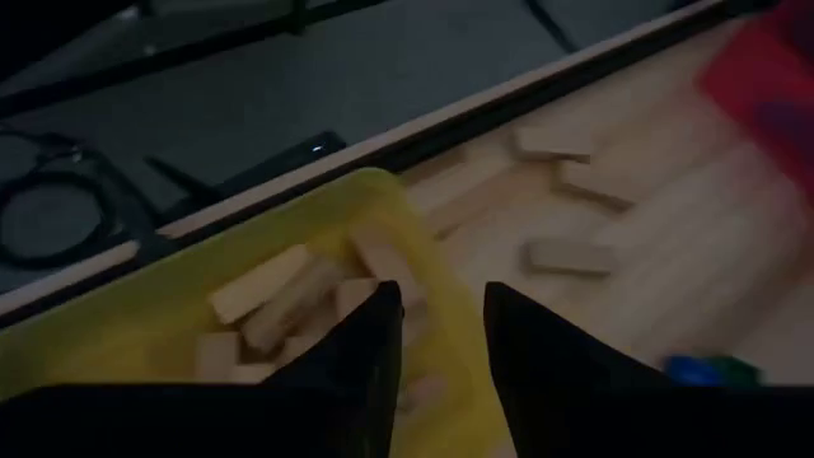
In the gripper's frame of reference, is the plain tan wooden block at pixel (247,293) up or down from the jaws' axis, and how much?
It's 0.079 m down.
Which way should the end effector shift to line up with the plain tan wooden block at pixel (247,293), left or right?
Left, judging by the image.
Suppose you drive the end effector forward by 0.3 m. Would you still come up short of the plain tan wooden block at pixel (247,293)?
nope
